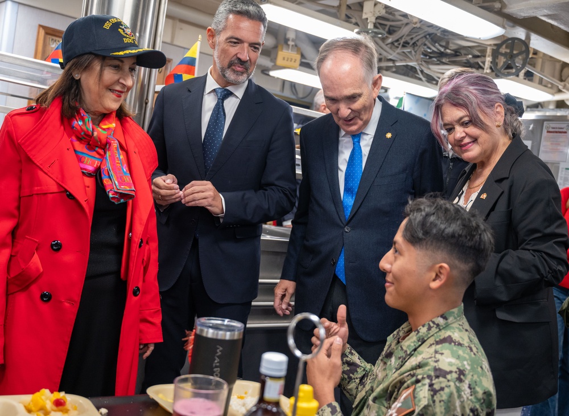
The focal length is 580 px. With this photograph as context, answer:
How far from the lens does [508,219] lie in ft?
6.97

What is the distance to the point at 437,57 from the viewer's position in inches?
329

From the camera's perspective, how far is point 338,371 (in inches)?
58.1

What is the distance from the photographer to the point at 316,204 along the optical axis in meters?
2.46

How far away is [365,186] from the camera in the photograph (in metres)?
2.33

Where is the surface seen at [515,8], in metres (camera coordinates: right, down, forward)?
(1.97, -1.70, 4.95)

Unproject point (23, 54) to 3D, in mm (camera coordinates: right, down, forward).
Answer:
(-3009, -1758, 6676)

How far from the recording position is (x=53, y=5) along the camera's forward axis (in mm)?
6762

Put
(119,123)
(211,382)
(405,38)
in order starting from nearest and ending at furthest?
(211,382) → (119,123) → (405,38)

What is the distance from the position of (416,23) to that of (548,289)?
161 inches

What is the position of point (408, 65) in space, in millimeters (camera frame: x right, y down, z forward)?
(2056, -2348, 9594)

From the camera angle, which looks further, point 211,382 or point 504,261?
point 504,261

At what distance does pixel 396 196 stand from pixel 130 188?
41.0 inches

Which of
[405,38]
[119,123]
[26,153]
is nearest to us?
[26,153]

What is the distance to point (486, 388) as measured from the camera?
1.30 metres

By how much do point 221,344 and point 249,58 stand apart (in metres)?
1.69

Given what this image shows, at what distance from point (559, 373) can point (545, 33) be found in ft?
13.1

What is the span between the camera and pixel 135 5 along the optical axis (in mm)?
3201

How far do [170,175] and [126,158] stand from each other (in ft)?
0.66

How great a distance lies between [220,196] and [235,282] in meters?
0.38

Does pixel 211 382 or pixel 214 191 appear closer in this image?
pixel 211 382

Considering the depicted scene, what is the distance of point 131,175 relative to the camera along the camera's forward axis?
2.11 m

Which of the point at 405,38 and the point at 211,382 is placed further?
the point at 405,38
